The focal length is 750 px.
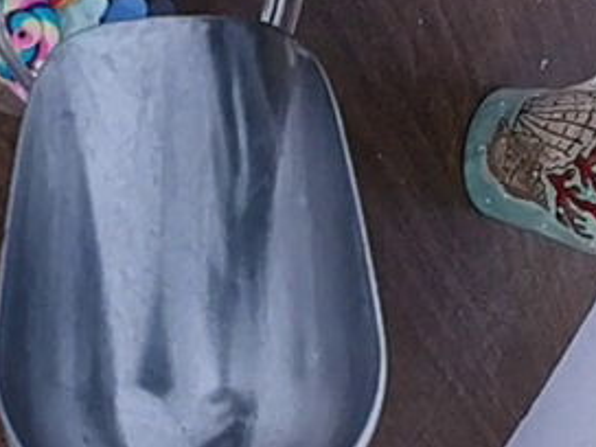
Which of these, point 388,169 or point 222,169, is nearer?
point 222,169

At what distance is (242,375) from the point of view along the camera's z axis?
0.096 metres

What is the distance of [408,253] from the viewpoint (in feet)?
1.282

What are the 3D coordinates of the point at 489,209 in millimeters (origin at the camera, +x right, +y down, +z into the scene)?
(108, -7, 410)

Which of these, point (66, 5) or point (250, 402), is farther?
point (66, 5)

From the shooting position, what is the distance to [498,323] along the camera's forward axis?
0.470 meters

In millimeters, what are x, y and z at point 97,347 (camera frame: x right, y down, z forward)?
(-26, 16, 94)

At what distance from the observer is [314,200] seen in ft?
0.365

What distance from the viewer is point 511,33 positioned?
0.415 meters

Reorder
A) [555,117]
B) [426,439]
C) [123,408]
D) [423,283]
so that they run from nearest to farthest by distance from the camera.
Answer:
[123,408], [555,117], [423,283], [426,439]

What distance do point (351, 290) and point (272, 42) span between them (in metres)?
0.044

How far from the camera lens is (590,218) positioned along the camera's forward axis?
345mm

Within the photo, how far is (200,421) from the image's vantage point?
3.64 inches

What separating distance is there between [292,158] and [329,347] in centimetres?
2.9

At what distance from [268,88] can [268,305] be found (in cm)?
3.6

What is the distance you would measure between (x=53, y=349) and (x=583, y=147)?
0.309m

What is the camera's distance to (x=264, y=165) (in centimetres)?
10.9

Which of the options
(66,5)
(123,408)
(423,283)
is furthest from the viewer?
(423,283)

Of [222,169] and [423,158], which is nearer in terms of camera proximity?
[222,169]

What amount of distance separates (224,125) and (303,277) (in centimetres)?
2.6

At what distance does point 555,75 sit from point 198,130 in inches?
15.77

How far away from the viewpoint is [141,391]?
9.3cm

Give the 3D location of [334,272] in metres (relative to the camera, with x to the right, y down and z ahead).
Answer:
(0.005, 0.007, 0.107)
